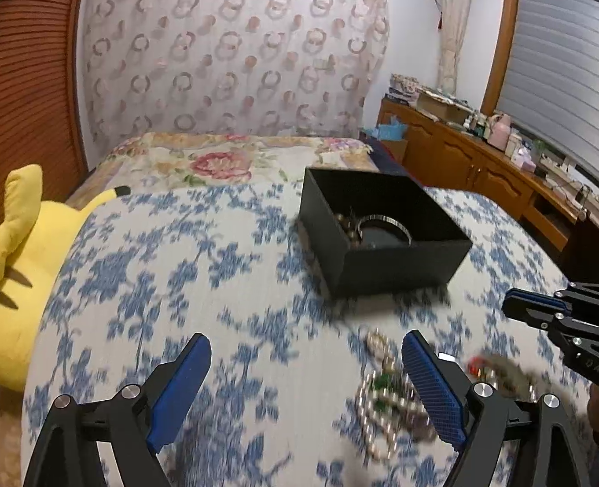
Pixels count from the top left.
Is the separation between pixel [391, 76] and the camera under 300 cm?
Yes.
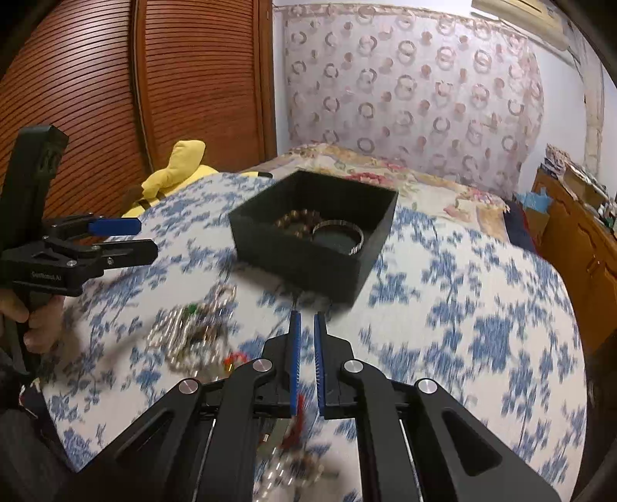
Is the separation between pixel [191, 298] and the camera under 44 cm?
Yes.
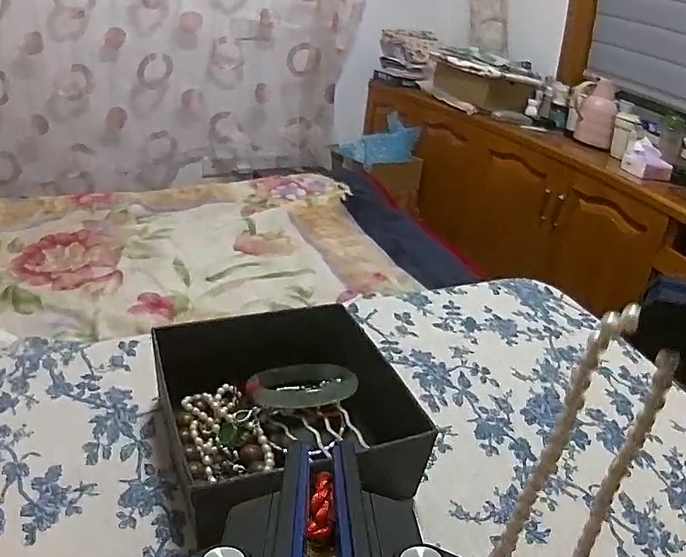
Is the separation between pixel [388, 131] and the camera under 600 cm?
Yes.
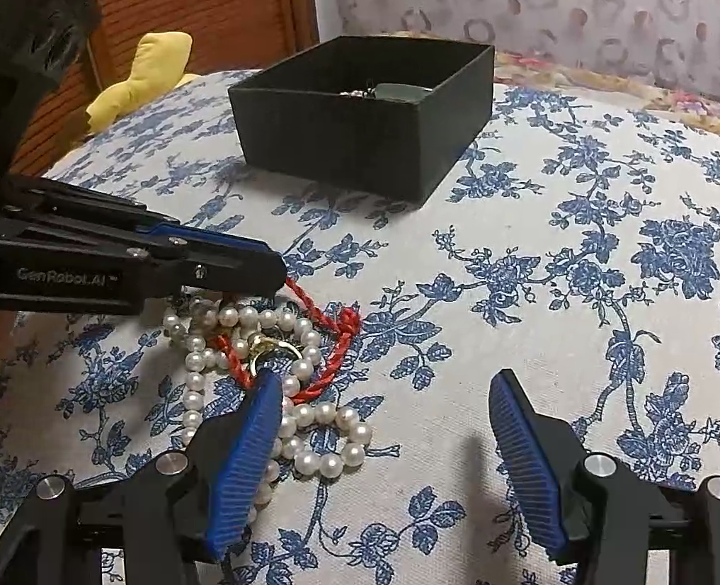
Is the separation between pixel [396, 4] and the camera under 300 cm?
Yes.
